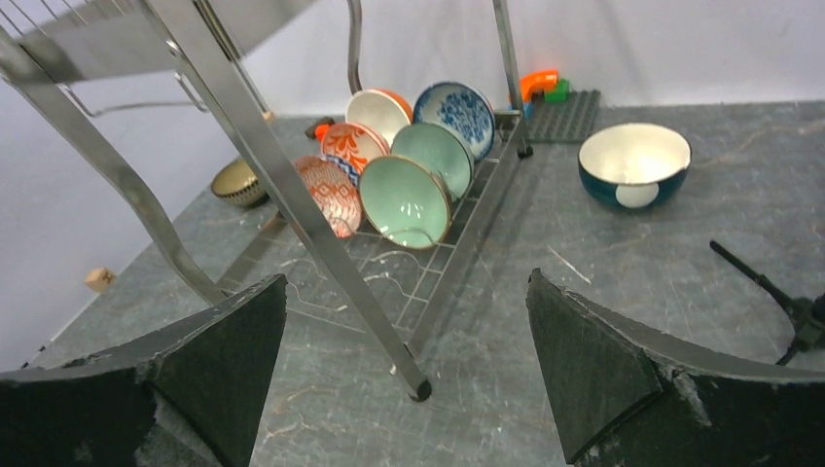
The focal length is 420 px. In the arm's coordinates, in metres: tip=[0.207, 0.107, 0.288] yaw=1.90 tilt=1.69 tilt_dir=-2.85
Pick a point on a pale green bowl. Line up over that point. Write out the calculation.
Pale green bowl: pixel (405, 198)
Going straight down, the gripper lands: below the picture
Offset right in the picture ≈ -0.066 m
Offset up in the picture ≈ 0.302 m
Picture right, in the arm's axes = (cos(yaw), sin(yaw)) = (cos(1.90), sin(1.90)) = (-0.323, 0.946)
Picture up, in the arm's axes = (-sin(yaw), cos(yaw)) = (-0.946, -0.323)
Move = offset right * picture right + offset up * picture up = -0.066 * (-0.323, 0.946) + 0.302 * (-0.946, -0.323) = (-0.264, -0.160) m
New position = tip + move = (0.207, 0.107) + (-0.264, -0.160) = (-0.057, -0.053) m
Length of the move = sqrt((-0.264)^2 + (-0.160)^2) = 0.309 m
Lined up before moving (within 0.02 m)? 0.309 >= 0.02, so no
